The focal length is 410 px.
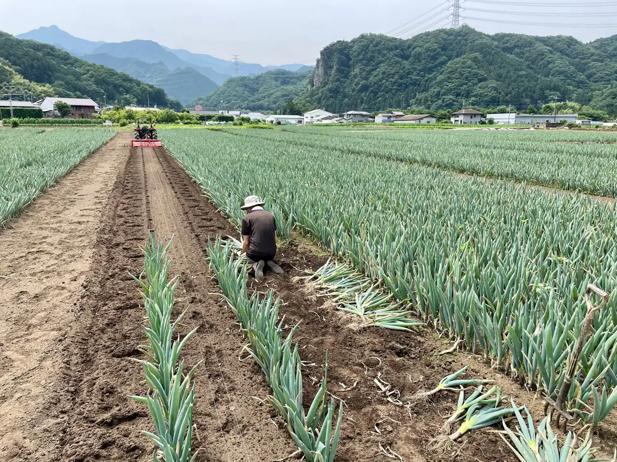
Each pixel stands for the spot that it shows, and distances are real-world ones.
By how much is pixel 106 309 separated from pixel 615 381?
366 centimetres

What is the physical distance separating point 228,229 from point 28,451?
428 centimetres

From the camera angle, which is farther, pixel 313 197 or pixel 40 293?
pixel 313 197

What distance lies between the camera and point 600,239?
3689mm

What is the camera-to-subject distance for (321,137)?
89.5ft

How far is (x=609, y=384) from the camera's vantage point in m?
2.08

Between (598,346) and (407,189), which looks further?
(407,189)

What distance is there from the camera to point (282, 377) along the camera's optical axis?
214 centimetres

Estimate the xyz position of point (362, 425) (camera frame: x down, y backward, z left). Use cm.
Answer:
(107, -223, -29)

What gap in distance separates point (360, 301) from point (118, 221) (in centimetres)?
484

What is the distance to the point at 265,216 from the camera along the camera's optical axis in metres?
4.32

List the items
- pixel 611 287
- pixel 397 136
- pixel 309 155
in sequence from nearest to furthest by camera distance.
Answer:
pixel 611 287 < pixel 309 155 < pixel 397 136

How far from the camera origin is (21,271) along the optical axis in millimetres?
4512

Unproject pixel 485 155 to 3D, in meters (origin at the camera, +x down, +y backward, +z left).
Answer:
(-2.66, -14.23, -6.19)

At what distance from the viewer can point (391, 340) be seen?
3070mm

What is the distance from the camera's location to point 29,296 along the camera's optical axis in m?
3.87

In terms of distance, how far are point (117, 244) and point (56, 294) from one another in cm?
165

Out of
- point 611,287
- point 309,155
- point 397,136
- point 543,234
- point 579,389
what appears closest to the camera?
point 579,389

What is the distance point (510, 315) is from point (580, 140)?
28160mm

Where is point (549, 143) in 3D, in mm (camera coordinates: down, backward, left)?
(-4411, -20484, -12141)

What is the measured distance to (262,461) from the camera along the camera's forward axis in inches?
78.7

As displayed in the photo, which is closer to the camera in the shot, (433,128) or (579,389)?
(579,389)

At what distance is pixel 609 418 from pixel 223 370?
2232mm
